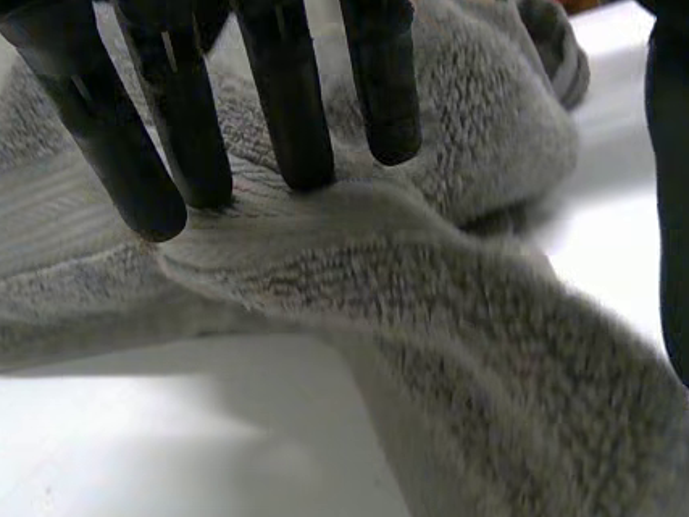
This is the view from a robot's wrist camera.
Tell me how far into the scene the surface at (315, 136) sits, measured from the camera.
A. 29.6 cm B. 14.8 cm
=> B
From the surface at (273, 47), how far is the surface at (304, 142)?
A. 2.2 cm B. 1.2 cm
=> A
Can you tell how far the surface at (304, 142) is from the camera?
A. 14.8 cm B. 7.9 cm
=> A
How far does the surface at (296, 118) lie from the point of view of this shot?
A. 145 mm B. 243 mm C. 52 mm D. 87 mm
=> A
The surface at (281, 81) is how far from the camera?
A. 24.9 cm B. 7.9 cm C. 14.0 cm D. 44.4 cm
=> C
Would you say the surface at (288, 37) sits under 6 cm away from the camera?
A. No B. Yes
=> A
